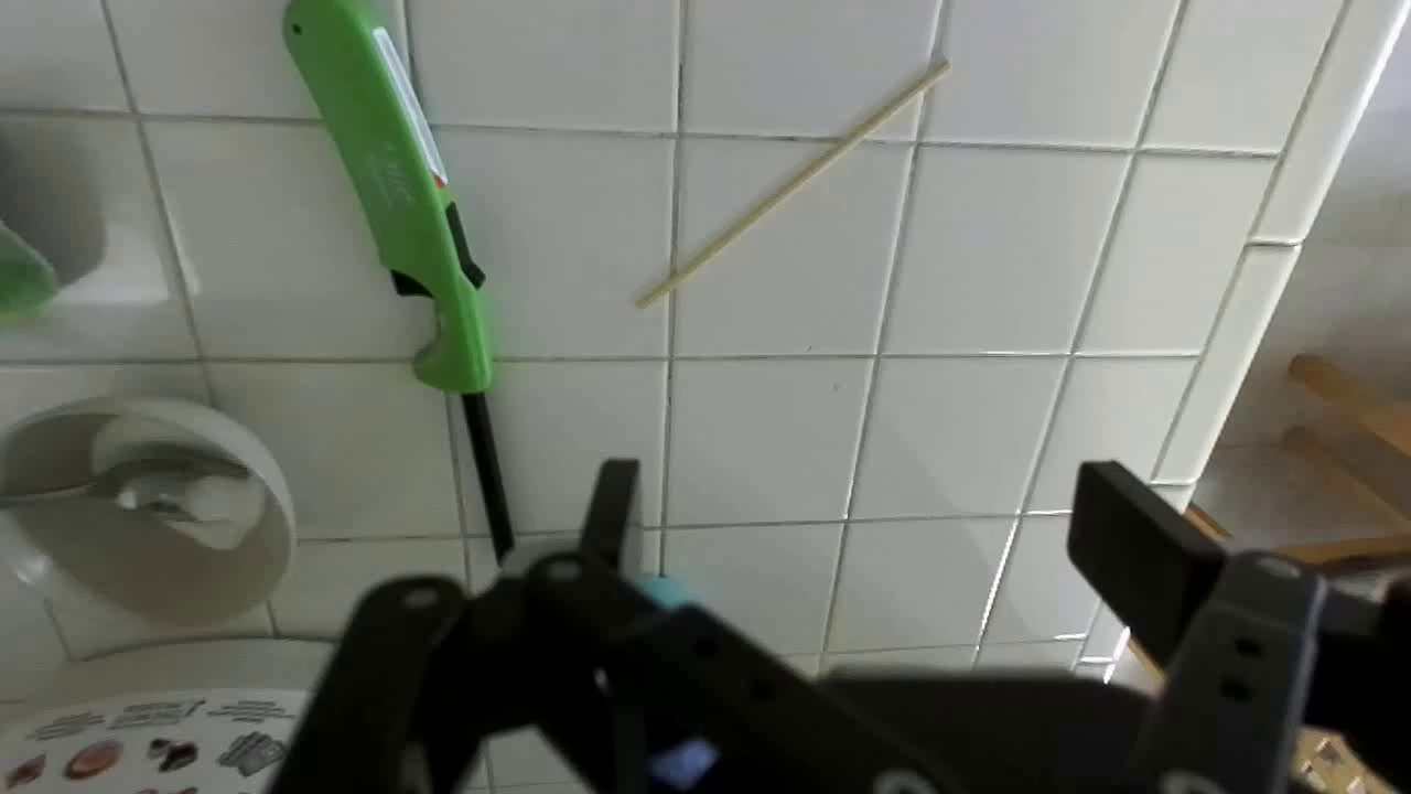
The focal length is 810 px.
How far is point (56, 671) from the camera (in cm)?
46.5
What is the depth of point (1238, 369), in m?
0.470
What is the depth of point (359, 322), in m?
0.389
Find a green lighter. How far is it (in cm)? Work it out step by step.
Pixel: (408, 208)
Edges: (392, 282), (469, 252)
Size in pixels = √((469 - 392)² + (282 - 252)²) = 83 px
True size ≈ 3.7 cm
Depth = focal length · true size / size in pixels = 810 · 3.7 / 83 = 36.1 cm
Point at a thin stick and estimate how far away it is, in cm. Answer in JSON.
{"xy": [793, 186], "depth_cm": 38.2}
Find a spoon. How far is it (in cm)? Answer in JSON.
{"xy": [165, 485], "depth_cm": 38.5}
